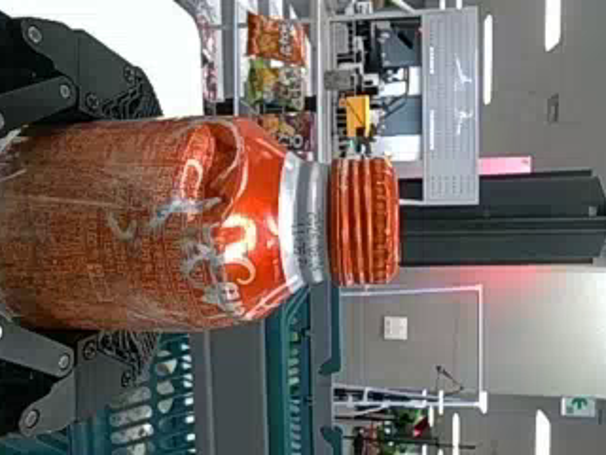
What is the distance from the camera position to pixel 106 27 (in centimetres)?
46.8

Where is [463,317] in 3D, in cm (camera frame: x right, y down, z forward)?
(85.8, 48.2, 216.6)

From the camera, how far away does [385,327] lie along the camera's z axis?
7.386 ft

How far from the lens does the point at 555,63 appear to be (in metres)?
3.728

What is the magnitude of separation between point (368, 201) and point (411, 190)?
4.909 feet

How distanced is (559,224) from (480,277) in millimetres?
850

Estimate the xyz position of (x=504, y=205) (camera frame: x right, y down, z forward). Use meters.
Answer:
(0.712, -0.077, 1.419)

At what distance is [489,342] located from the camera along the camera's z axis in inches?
84.80

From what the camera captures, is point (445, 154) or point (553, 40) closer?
point (445, 154)

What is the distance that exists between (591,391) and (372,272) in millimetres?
2566

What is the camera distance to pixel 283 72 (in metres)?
1.495

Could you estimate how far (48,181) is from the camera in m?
0.130

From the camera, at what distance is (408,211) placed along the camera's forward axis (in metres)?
1.478

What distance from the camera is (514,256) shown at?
1484 mm

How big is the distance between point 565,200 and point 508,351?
3.533 ft

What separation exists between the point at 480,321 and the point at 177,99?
1914 millimetres

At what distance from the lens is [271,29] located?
4.778 ft

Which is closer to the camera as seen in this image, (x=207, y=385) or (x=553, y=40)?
(x=207, y=385)

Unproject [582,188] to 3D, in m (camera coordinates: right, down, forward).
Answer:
(0.988, -0.138, 1.407)

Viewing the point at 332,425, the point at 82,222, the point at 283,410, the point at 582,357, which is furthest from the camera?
the point at 582,357

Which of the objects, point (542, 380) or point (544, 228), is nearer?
point (544, 228)

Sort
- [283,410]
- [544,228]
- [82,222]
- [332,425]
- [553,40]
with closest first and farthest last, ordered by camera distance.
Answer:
1. [82,222]
2. [283,410]
3. [332,425]
4. [544,228]
5. [553,40]

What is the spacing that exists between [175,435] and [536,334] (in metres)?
2.286
